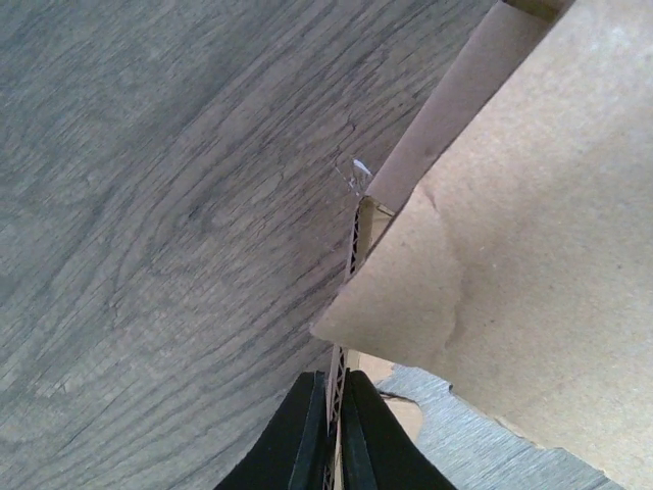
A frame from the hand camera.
Which one is less deep in the scene, the point at (275, 128) or the point at (587, 34)? Tell me briefly.
Answer: Going with the point at (587, 34).
Which one is less deep in the scene, the point at (151, 448) or the point at (325, 20)? Tell me briefly.
Answer: Going with the point at (325, 20).
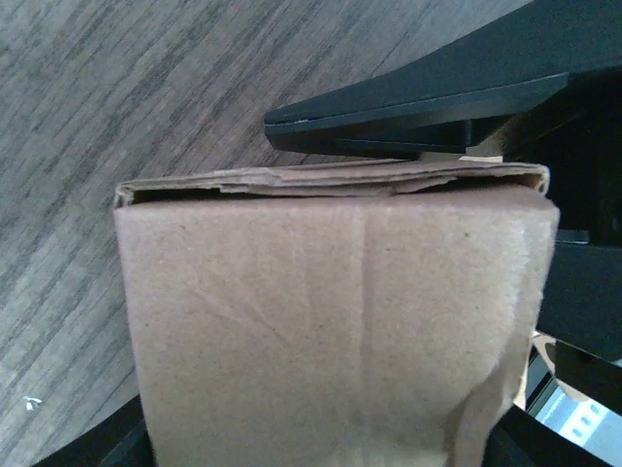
Which one is less deep in the scene, the point at (548, 305) or the point at (41, 355)? Tell me briefly.
Answer: Going with the point at (548, 305).
Which one is less deep in the scene, the point at (224, 167) or the point at (408, 143)? Tell me briefly.
Answer: Going with the point at (408, 143).
